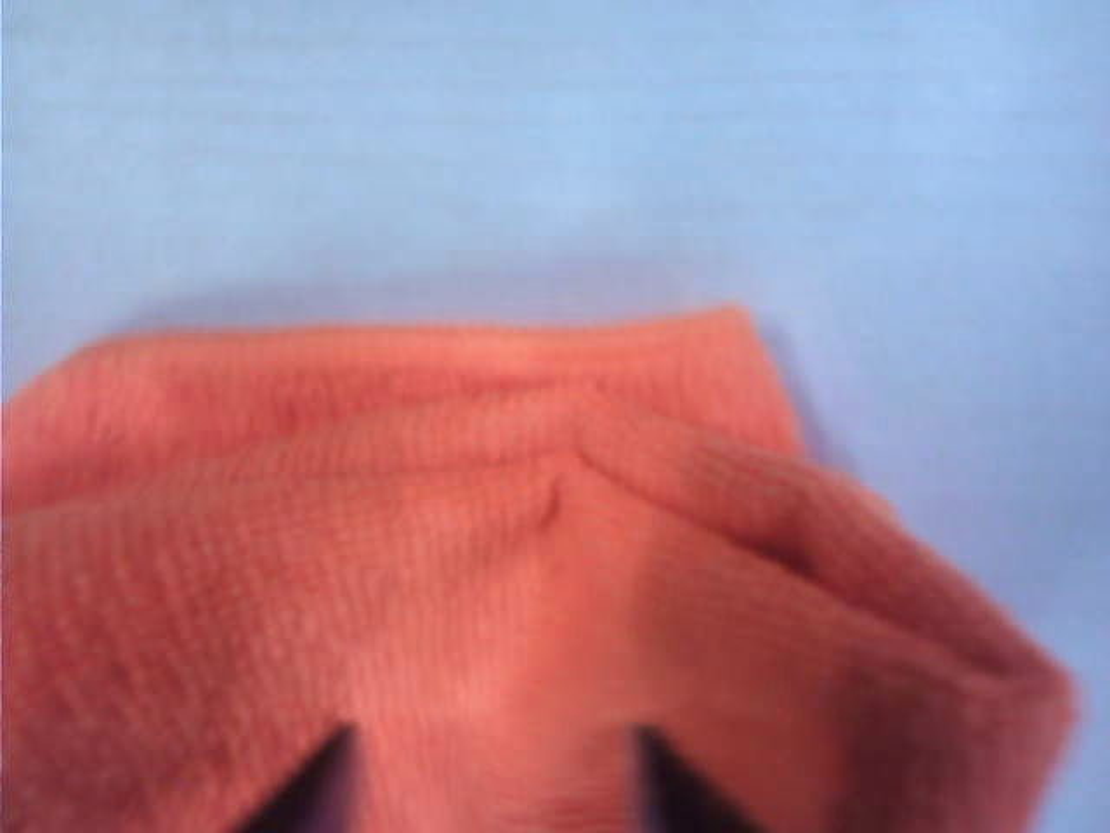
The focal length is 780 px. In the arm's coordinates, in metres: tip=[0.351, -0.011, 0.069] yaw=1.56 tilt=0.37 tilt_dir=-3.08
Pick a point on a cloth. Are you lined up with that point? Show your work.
Cloth: pixel (491, 547)
Spot straight below the gripper: (518, 623)
Gap right in the picture ≈ -0.004 m
Gap up in the picture ≈ 0.014 m
Picture right, in the arm's axes = (cos(yaw), sin(yaw)) = (cos(1.56), sin(1.56)) = (0.011, 1.000)
Picture up, in the arm's axes = (-sin(yaw), cos(yaw)) = (-1.000, 0.011)
Move = gap right · picture right + gap up · picture up = -0.004 · (0.011, 1.000) + 0.014 · (-1.000, 0.011) = (-0.014, -0.004) m
Target = tip + move = (0.351, -0.011) + (-0.014, -0.004) = (0.337, -0.015) m
Distance to move = √((-0.014)² + (-0.004)²) = 0.015 m
Lined up (within 0.02 m)? 0.015 < 0.02, so yes
